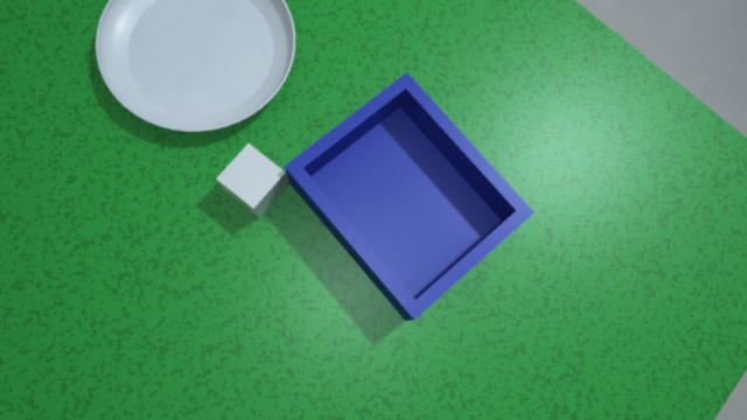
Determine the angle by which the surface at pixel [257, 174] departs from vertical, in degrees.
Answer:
90°.
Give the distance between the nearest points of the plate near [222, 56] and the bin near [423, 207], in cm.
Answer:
4.9 centimeters.
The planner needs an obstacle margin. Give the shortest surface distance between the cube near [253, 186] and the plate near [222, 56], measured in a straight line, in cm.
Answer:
2.2 centimeters.
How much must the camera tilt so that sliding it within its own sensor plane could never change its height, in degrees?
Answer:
13°.
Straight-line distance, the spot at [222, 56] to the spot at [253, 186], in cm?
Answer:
11.2 centimeters.
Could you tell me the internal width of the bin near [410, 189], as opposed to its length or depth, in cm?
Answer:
8.8 centimeters.
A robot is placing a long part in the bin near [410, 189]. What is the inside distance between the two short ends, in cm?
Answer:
10.9 centimeters.
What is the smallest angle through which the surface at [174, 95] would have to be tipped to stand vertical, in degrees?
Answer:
90°.
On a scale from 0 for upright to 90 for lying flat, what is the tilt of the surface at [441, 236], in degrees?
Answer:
90°.
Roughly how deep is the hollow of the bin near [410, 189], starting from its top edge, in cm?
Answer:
3.1 centimeters.
